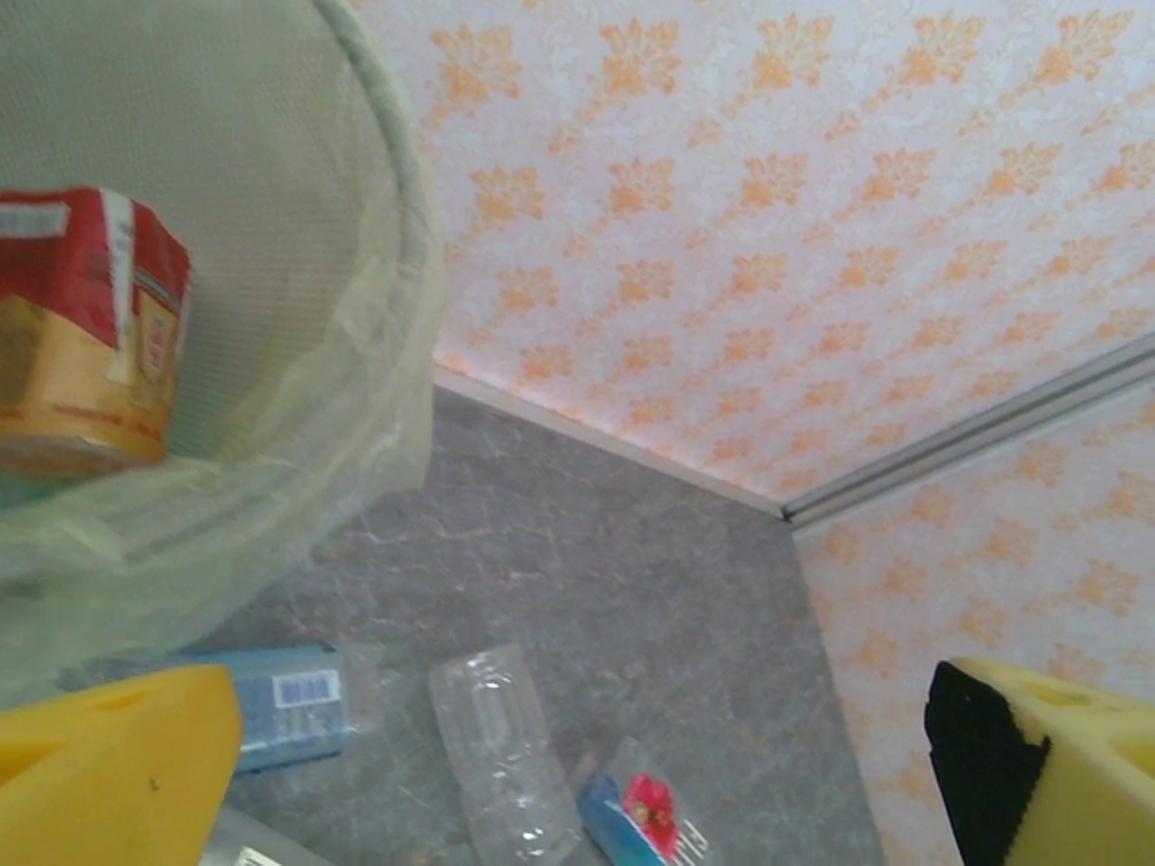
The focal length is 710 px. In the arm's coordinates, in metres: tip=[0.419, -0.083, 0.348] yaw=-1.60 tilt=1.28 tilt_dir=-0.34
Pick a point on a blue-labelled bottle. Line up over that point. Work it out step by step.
Blue-labelled bottle: at (271, 695)
Spot straight below the gripper: below the picture
Gap right in the picture ~ 0.063 m
Gap up in the picture ~ 0.084 m
Picture right, in the arm's axes = (cos(yaw), sin(yaw)) = (cos(-1.60), sin(-1.60)) = (-0.029, -1.000)
Picture up, in the arm's axes = (-sin(yaw), cos(yaw)) = (1.000, -0.029)
Move = gap right * picture right + gap up * picture up = 0.063 * (-0.029, -1.000) + 0.084 * (1.000, -0.029) = (0.082, -0.065) m
Target = tip + move = (0.419, -0.083) + (0.082, -0.065) = (0.501, -0.148) m
Distance to move = sqrt(0.082**2 + (-0.065)**2) = 0.105 m
Already lined up (within 0.02 m)? 0.105 >= 0.02, so no
